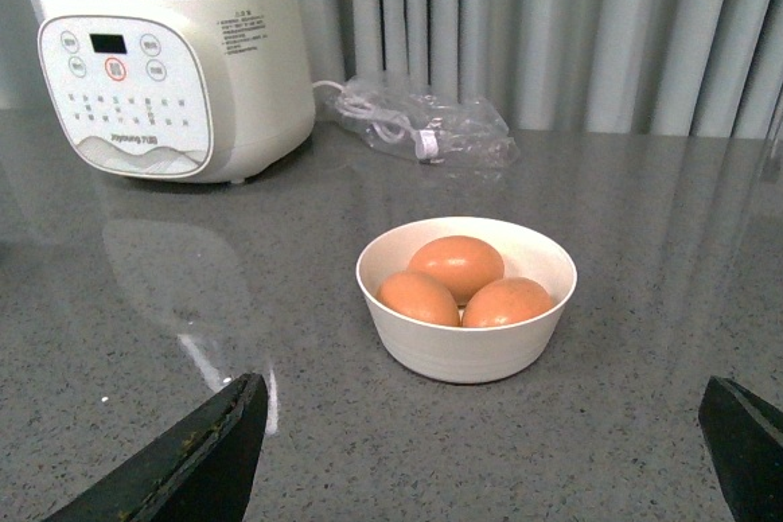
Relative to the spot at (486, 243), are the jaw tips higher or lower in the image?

lower

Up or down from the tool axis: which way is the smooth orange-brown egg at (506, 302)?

down

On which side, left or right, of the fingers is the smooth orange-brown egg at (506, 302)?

right

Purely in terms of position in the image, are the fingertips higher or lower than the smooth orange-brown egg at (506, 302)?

lower

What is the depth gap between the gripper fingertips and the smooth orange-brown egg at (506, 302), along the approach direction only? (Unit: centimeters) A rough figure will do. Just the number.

15

